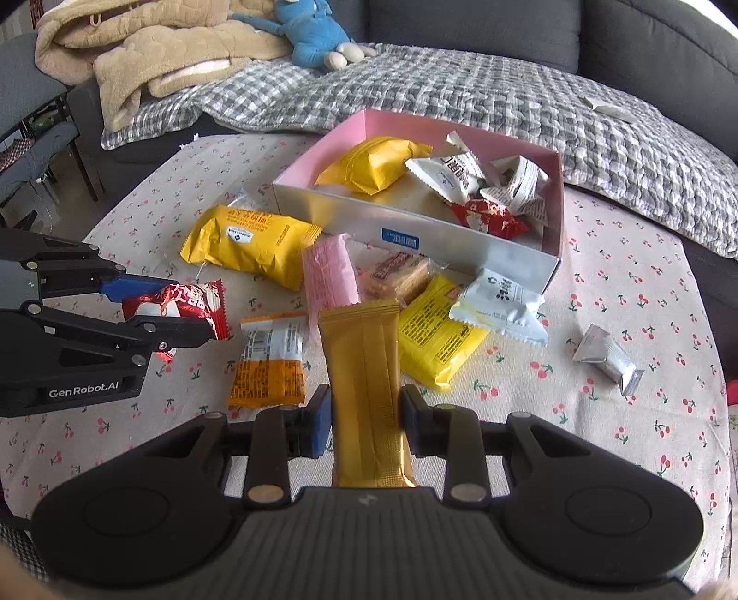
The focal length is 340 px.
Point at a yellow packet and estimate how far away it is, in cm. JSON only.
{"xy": [234, 238], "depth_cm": 25.7}
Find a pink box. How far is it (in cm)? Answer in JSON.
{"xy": [385, 221], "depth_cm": 26.4}
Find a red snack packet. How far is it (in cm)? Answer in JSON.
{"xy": [196, 301], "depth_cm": 18.5}
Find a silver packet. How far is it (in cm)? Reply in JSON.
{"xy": [598, 349], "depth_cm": 20.4}
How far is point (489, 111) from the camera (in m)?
0.367
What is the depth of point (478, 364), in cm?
22.0
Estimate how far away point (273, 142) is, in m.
0.448
